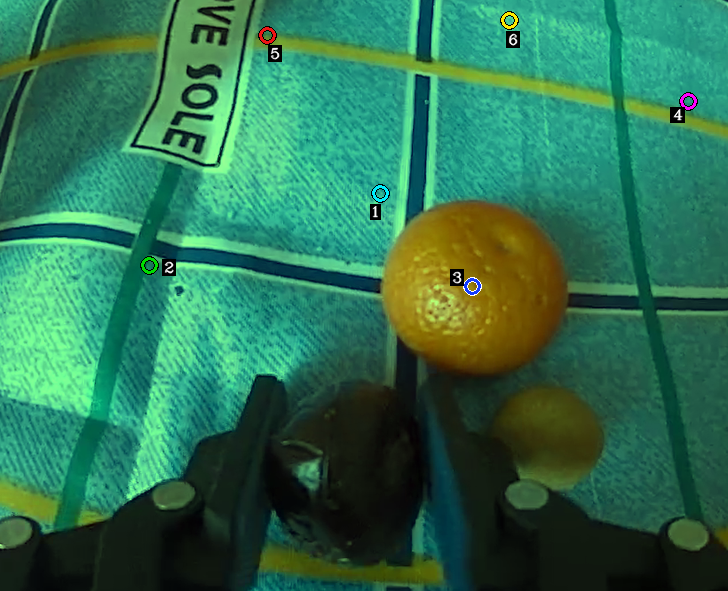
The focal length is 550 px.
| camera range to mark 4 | 19 cm |
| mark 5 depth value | 18 cm |
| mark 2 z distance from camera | 14 cm |
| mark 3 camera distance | 12 cm |
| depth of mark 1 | 17 cm |
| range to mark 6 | 19 cm |
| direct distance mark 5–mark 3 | 12 cm |
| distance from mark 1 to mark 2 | 7 cm |
